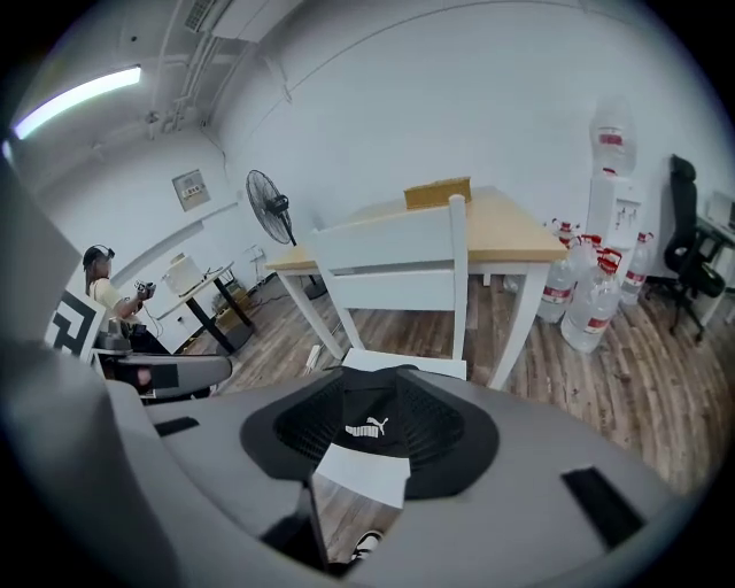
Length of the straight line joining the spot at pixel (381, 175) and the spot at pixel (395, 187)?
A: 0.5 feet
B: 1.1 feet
A
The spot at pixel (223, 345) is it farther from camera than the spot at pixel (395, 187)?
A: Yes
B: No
A
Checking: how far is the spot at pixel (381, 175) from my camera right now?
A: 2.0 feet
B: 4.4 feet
B
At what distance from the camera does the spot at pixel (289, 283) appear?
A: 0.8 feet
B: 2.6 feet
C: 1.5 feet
B
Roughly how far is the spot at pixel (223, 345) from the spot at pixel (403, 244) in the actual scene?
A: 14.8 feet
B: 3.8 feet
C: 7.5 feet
C
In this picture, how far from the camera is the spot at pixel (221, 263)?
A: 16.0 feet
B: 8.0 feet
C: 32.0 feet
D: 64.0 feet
B
